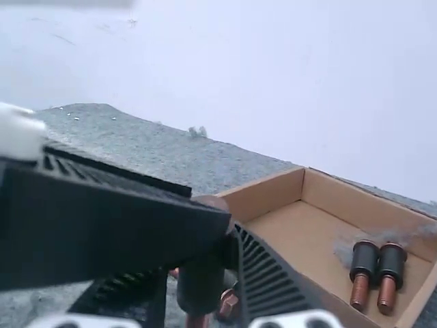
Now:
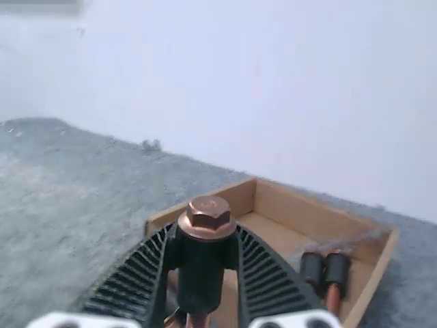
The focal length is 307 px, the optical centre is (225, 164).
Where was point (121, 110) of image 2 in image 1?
[170, 97]
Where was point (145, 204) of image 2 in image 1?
[195, 187]
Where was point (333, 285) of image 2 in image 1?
[388, 277]
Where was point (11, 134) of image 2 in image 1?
[69, 117]
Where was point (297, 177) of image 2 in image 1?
[346, 168]
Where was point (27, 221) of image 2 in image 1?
hidden
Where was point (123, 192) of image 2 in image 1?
[174, 175]
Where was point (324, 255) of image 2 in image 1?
[378, 247]
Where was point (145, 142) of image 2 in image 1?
[192, 129]
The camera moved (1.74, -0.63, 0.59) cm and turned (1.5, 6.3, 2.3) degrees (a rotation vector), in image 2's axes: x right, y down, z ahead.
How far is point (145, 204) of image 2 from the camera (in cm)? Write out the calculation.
In image 1: (195, 187)
Lens distortion: small
Corrected for the turn = (195, 187) rotated by (-1.5, -6.3, -2.3) degrees = (161, 197)
Shift in x = 161 - 145 = 16 px
Pixels from centre = 161 - 225 = -64 px
Depth = (focal length · move right - pixels from centre · move ahead) / shift = (307 · 1.74 - (-64) · 0.59) / 16 = (534.18 - (-37.76)) / 16 = 571.94 / 16 = 35.7 cm
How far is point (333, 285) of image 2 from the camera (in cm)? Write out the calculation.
In image 1: (388, 277)
Lens distortion: small
Corrected for the turn = (388, 277) rotated by (-1.5, -6.3, -2.3) degrees = (353, 274)
Shift in x = 353 - 333 = 20 px
Pixels from centre = 353 - 225 = 128 px
Depth = (focal length · move right - pixels from centre · move ahead) / shift = (307 · 1.74 - 128 · 0.59) / 20 = (534.18 - 75.52) / 20 = 458.66 / 20 = 22.9 cm
